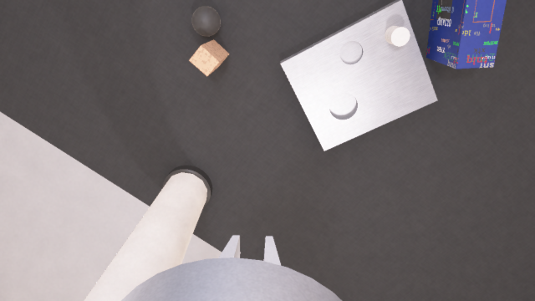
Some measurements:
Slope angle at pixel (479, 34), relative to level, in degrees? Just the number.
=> 0
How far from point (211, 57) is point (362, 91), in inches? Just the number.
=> 9
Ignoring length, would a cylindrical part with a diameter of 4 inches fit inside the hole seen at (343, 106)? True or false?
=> False
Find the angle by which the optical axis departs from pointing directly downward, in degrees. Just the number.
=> 23
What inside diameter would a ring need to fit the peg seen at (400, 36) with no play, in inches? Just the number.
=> 1
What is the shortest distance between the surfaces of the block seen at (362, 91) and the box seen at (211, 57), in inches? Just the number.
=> 3
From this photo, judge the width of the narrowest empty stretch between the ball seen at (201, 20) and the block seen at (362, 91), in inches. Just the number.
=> 4
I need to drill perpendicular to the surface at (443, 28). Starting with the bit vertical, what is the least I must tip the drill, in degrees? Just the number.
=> 90
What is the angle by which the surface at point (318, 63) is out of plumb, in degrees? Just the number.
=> 90
